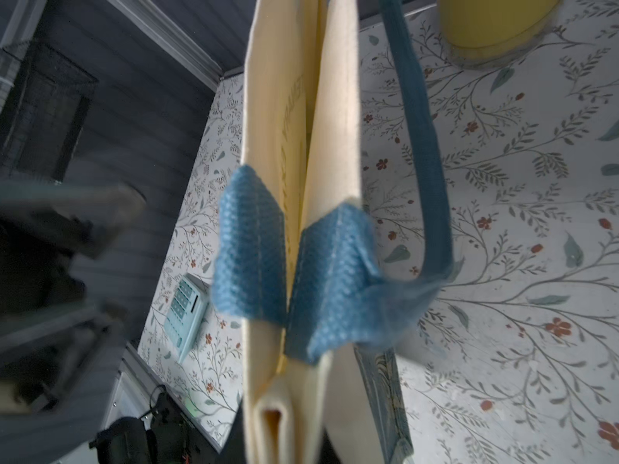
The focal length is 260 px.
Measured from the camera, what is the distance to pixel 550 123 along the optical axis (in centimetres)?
30.8

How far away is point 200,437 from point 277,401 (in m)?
0.514

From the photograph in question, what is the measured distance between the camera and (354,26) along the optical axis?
80mm

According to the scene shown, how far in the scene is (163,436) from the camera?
42.2 centimetres

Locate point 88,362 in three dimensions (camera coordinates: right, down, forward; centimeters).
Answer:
(-11.4, 6.3, 12.2)

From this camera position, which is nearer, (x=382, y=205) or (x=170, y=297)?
(x=382, y=205)

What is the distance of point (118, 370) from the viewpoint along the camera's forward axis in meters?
0.630

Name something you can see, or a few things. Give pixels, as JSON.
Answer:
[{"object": "bag", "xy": [336, 120]}]

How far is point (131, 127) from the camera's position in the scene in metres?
0.567

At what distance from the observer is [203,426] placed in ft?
1.470

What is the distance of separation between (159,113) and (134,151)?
113mm

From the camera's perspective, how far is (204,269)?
545mm

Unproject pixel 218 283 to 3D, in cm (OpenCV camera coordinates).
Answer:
(-2.2, 1.1, 6.1)

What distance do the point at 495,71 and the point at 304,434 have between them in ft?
1.420

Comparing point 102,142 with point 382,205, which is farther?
point 102,142

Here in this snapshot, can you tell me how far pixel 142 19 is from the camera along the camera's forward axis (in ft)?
1.745

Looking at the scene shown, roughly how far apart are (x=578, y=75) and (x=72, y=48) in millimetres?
789

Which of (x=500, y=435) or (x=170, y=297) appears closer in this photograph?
(x=500, y=435)
